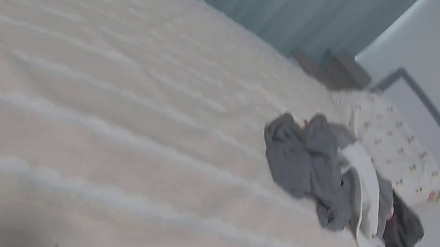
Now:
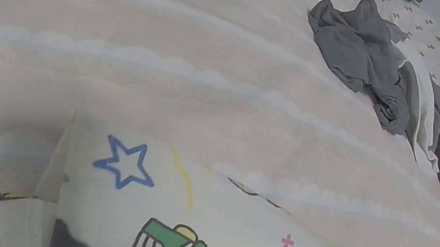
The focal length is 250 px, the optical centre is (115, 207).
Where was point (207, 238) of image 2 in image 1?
out of view
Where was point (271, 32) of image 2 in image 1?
[224, 156]
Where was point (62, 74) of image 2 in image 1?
[51, 209]
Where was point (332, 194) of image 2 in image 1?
out of view
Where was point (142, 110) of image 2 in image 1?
[105, 241]
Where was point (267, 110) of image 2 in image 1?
[205, 233]
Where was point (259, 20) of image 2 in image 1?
[215, 146]
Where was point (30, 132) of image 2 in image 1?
out of view
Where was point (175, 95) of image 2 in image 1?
[131, 227]
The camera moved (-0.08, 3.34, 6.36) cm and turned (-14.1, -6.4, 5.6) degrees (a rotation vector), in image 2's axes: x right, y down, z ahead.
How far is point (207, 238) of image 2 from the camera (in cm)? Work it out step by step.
In image 1: out of view, so can't triangulate
Depth by eye ≈ 11.6 cm
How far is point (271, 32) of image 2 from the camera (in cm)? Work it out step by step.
In image 1: (224, 156)
Lens distortion: too large to triangulate
Depth by eye ≈ 21.0 cm
